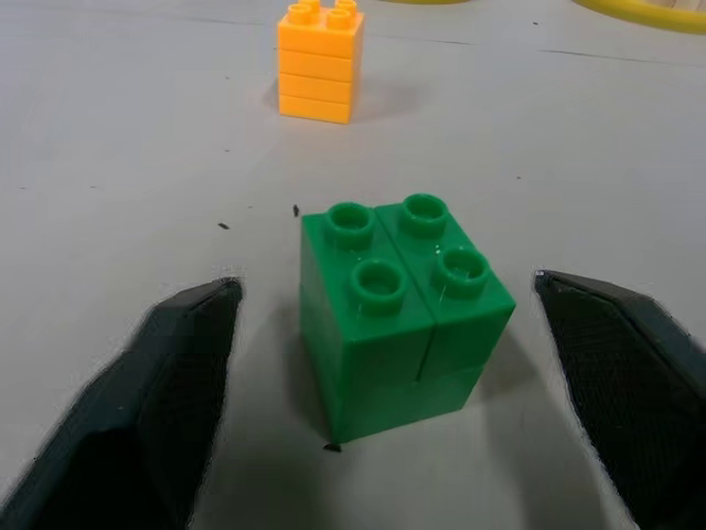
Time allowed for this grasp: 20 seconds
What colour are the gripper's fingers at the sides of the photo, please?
The gripper's fingers are black.
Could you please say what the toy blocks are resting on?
A pale, flat surface.
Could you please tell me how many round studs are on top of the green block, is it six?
No, the green block has four round studs on top.
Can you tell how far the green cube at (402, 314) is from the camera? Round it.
0.08 meters
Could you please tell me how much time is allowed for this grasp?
The time allowed for this grasp is 20 seconds.
